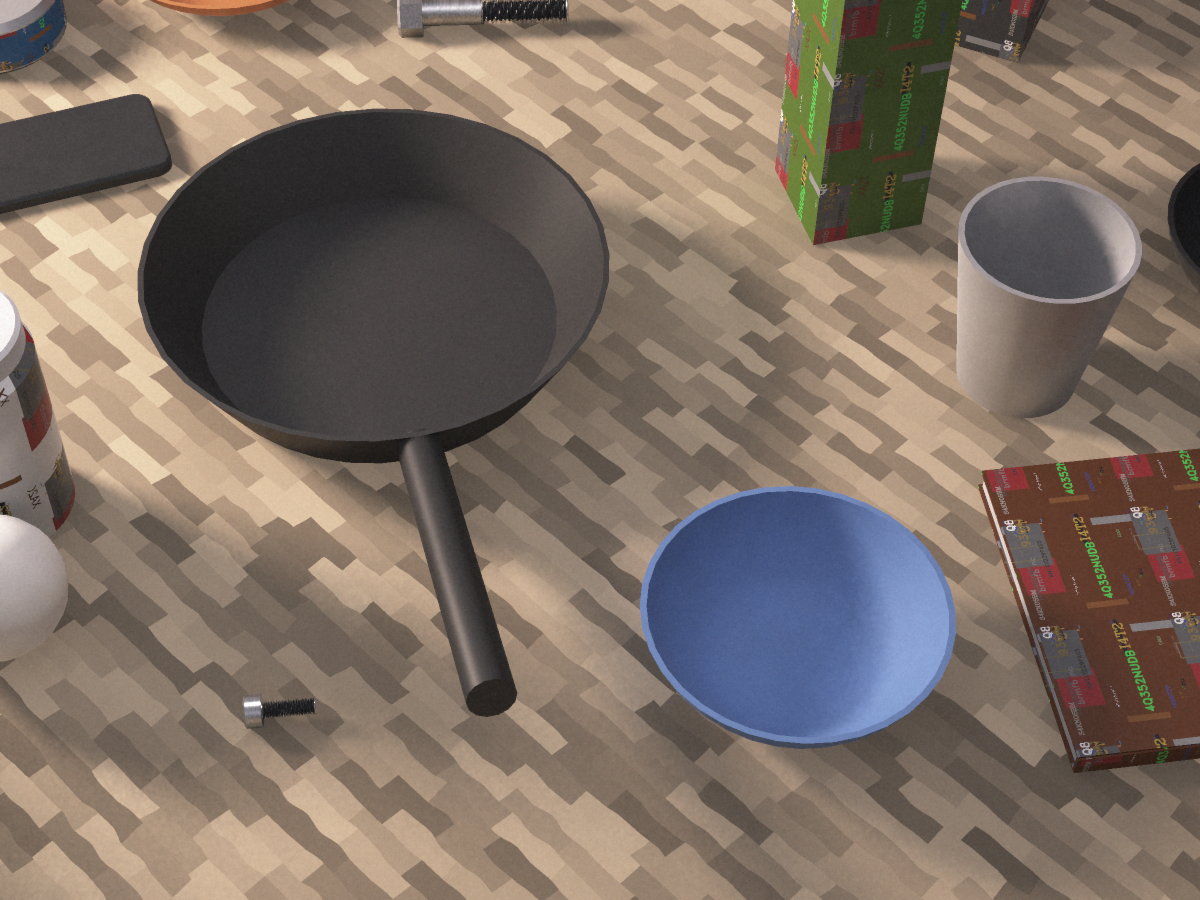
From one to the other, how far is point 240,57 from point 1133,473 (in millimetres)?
576

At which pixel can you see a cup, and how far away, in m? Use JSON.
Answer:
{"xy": [1045, 259], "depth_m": 1.050}

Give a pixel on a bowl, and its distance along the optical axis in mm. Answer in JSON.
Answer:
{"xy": [797, 616], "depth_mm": 961}

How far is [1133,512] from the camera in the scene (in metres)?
0.994

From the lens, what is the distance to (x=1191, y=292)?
1.108 metres

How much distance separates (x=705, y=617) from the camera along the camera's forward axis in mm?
953

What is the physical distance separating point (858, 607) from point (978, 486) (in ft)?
0.342

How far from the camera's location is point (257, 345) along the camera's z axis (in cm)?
106.7

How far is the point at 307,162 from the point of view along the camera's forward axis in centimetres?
112.5

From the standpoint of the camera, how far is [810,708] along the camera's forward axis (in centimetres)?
92.8

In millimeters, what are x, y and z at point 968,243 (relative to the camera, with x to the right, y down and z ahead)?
(183, -102, 1019)

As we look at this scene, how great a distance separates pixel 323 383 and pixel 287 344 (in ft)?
0.112

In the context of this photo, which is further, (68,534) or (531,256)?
(531,256)

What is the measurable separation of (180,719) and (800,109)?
458 millimetres

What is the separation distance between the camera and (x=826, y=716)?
36.39 inches

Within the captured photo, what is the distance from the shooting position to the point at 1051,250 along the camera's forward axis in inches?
41.16

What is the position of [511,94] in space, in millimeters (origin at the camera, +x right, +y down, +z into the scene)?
(-52, -208, 1205)

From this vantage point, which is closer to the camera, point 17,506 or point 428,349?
point 17,506
